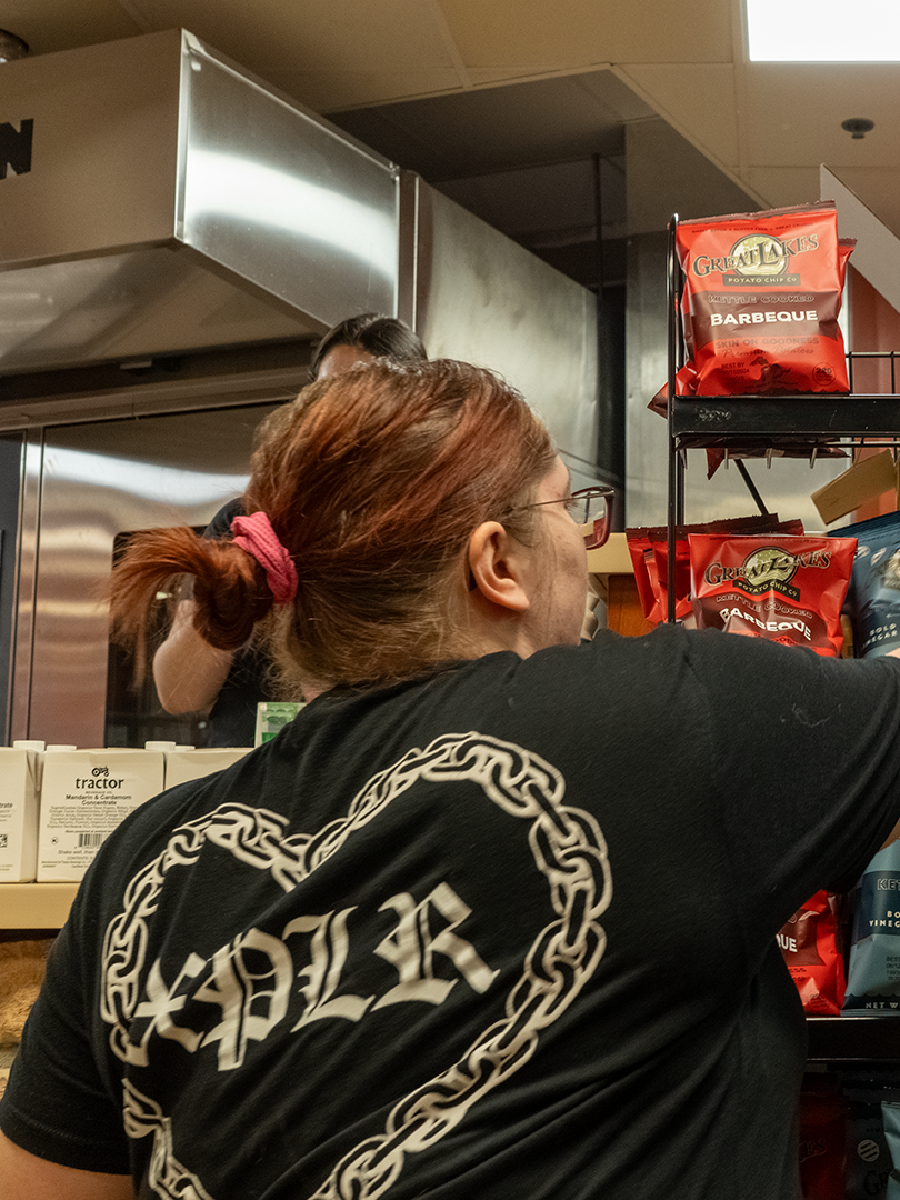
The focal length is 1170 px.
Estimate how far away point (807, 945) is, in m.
1.147
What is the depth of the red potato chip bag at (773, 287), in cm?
115.1
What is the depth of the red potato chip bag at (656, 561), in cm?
126.4
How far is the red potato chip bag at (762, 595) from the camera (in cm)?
117.2
